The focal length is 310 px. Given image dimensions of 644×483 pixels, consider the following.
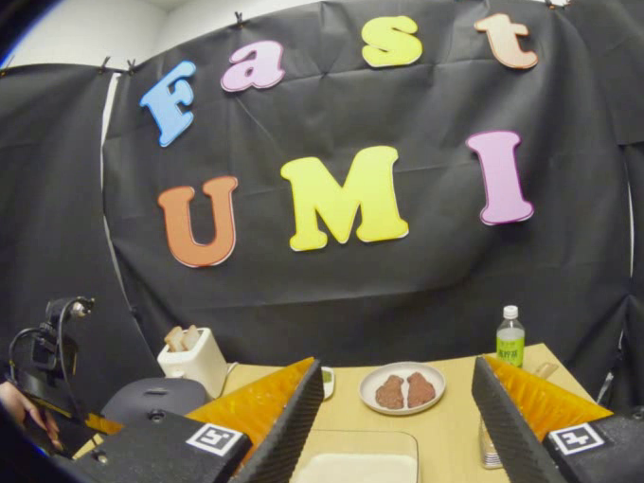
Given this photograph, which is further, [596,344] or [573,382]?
[596,344]

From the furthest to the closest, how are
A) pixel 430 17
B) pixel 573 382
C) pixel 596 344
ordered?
pixel 430 17 > pixel 596 344 > pixel 573 382

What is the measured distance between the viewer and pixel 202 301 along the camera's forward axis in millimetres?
962

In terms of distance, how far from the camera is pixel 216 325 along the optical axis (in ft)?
3.19

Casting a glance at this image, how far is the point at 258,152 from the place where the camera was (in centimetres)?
94.0

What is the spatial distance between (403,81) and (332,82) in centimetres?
23.3

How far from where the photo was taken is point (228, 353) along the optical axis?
3.214ft

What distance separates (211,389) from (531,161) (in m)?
1.19

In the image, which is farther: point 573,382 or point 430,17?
point 430,17

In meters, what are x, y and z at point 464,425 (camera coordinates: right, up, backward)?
(0.259, -0.427, -0.458)

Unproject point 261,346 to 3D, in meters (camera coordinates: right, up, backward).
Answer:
(-0.223, -0.402, -0.988)

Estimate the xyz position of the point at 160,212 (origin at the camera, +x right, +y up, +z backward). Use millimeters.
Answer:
(-565, 109, -938)

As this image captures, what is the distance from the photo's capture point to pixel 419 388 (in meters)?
0.61

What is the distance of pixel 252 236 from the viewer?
960mm

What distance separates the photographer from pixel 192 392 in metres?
0.46

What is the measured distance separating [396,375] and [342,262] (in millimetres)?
411

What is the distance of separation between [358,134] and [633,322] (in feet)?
3.99

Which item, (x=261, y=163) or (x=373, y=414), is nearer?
(x=373, y=414)

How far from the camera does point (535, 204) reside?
758mm

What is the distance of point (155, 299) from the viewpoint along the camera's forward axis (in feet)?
3.19

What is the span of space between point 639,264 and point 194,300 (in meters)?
1.51

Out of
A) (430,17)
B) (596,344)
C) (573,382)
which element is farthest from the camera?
(430,17)

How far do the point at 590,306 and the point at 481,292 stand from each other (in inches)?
16.44
